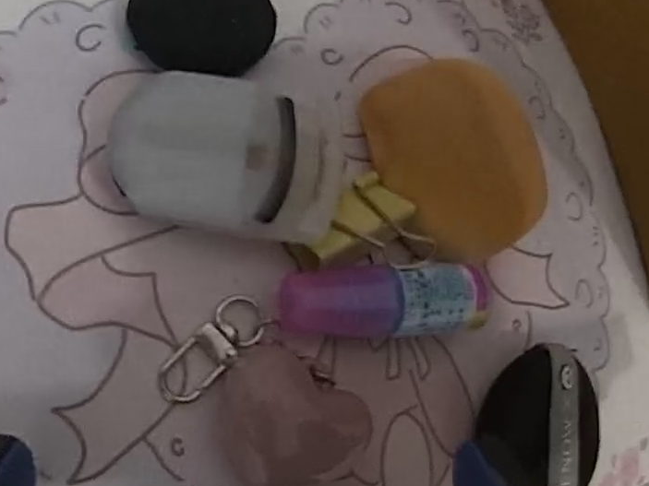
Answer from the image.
Q1. To widen the gap between the grey-white jar and the orange puff at (456, 156) by nudging only the orange puff at (456, 156), which side of the orange puff at (456, 156) do you touch, right or left, in the camera's view?
(1) right
(2) left
A1. (2) left

Q2. If the black puff at (201, 17) were knocked straight sideways toward the closer of the photo's left and right edges, which edge would it head for, left or right?
(1) left
(2) right
A2. (1) left

Q3. If a plate must go to the left of both the purple tube and the grey-white jar in the image, which one must it go beside, the grey-white jar or the purple tube?
(1) the grey-white jar
(2) the purple tube
A3. (1) the grey-white jar

Q4. When the black puff at (201, 17) is pulled away from the orange puff at (456, 156), which side of the black puff at (201, 17) goes last, right or left?
(1) right
(2) left
A4. (1) right

Q5. Scanning the photo bottom row first and moving up, which gets encountered earlier, the yellow binder clip or the purple tube?
(1) the purple tube
(2) the yellow binder clip
A5. (1) the purple tube

Q6. If you crop this photo a little at a time from the bottom edge, which of the yellow binder clip or the purple tube gets cut off first?
(1) the yellow binder clip
(2) the purple tube
A6. (2) the purple tube

